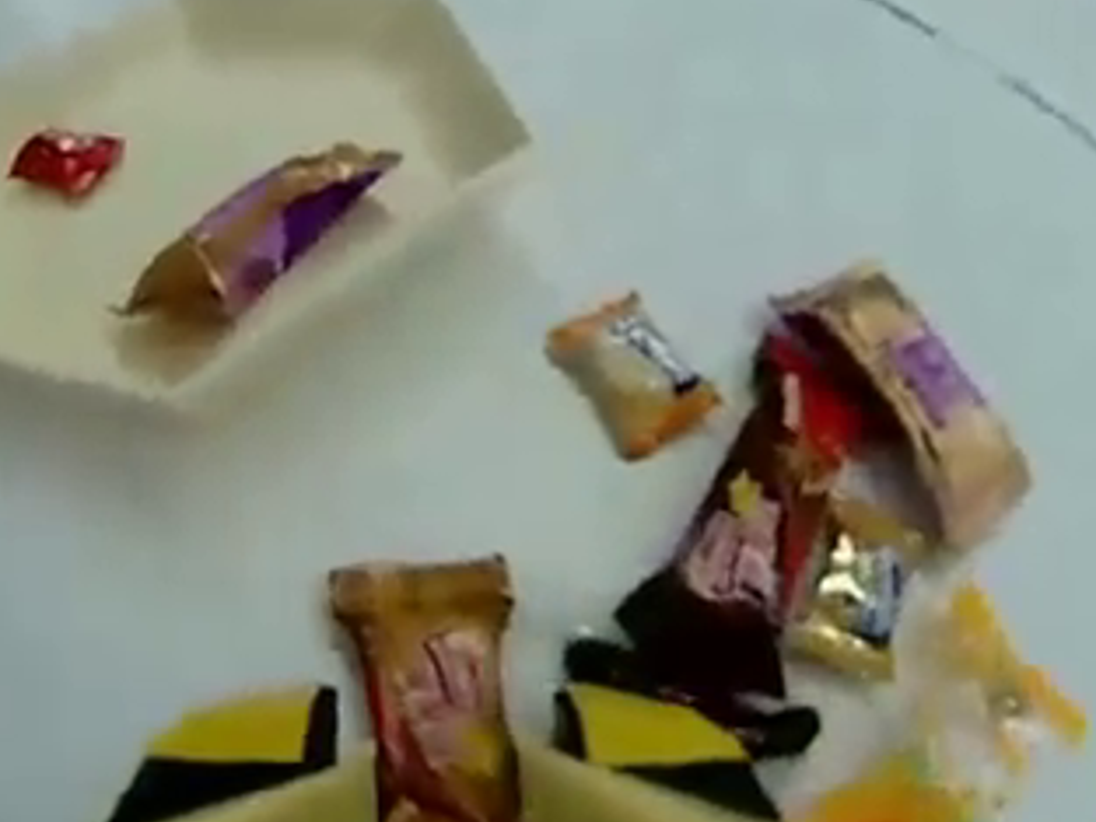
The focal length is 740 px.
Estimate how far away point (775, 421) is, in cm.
15.6
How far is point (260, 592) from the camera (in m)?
0.151
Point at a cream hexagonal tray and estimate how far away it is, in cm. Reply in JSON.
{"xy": [218, 64], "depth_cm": 27.8}
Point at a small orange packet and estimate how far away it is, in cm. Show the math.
Pixel: (632, 372)
Opposite edges: (589, 311), (679, 440)
Span in pixels = √((679 − 589)² + (440 − 311)²) = 157 px
Real span ≈ 3.9 cm
Distance = focal length × real span ÷ span in pixels = 740 × 3.9 ÷ 157 = 18.4 cm
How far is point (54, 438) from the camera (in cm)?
17.7
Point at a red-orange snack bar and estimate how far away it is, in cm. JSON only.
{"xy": [439, 750], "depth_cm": 11.8}
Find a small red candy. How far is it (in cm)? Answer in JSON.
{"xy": [64, 155], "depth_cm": 22.9}
